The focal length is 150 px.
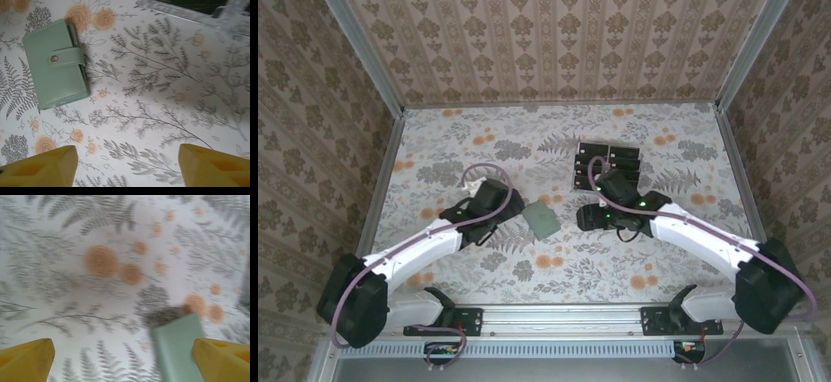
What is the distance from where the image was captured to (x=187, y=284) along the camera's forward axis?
0.223m

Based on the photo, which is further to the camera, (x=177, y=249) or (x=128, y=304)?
(x=177, y=249)

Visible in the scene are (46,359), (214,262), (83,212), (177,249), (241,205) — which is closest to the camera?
(46,359)

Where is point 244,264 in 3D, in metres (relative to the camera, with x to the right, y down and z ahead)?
(0.212, -0.044, 0.271)

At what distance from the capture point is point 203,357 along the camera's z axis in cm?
8.8

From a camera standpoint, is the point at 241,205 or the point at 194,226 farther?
the point at 241,205

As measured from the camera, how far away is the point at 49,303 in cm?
15.9

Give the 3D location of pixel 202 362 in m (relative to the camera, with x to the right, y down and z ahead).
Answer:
(0.045, 0.044, 0.089)

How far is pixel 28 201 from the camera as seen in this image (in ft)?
0.548

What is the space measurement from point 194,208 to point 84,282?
222 millimetres

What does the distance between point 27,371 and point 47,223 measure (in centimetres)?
16.0

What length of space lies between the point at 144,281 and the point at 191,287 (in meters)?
0.076

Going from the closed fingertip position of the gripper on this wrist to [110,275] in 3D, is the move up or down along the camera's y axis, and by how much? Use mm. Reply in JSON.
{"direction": "up", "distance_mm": 51}

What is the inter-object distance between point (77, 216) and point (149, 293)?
0.130 m

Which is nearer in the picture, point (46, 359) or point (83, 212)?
point (46, 359)

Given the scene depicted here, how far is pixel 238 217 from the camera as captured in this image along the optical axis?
28.7 centimetres

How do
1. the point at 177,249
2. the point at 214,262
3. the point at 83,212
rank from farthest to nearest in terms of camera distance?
the point at 214,262, the point at 177,249, the point at 83,212

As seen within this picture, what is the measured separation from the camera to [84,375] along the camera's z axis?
0.160m

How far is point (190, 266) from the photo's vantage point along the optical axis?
23.0cm

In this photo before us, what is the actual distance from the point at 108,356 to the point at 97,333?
0.029 meters

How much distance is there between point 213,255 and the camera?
0.250 m

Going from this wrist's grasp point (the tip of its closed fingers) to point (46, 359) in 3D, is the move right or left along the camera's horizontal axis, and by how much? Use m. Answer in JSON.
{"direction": "left", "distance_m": 0.045}

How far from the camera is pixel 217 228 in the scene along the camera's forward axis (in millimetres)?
263

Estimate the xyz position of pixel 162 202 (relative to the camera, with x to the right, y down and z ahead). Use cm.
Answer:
(5.6, -13.2, 23.1)

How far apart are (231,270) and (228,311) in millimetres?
73

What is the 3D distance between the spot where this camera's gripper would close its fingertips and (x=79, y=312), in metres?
0.091

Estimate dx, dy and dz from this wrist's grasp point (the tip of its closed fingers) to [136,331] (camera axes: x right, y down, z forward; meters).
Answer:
(0.011, 0.018, 0.092)
